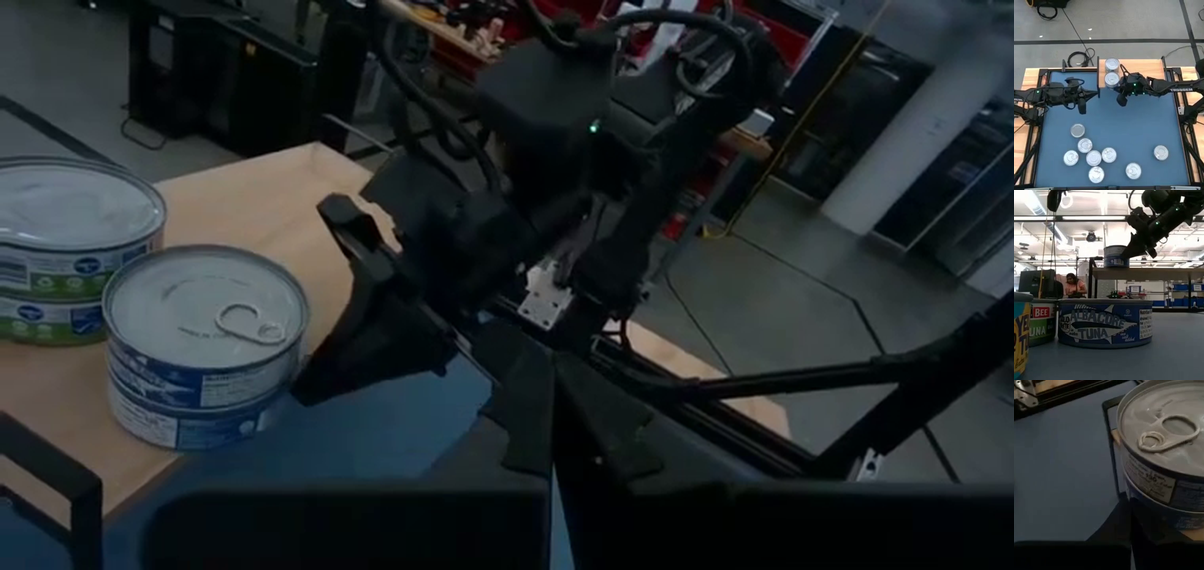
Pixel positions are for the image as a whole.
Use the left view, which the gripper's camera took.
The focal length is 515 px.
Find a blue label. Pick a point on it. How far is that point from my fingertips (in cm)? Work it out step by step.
Where the fingertips would meet: pixel (559, 379), depth ≈ 11.0 cm
Blue label: pixel (191, 398), depth ≈ 22.6 cm
Ahead = object depth − fingertip depth = 22.6 − 11.0 = 11.6 cm
Right of the fingertips ≈ -15.2 cm
Down from the fingertips ≈ 2.9 cm
Distance = √(ahead² + right² + down²) = √(11.6² + (-15.2)² + 2.9²) = 19.3 cm
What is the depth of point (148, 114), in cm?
230.2
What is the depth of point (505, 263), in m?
0.29
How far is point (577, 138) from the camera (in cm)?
24.3
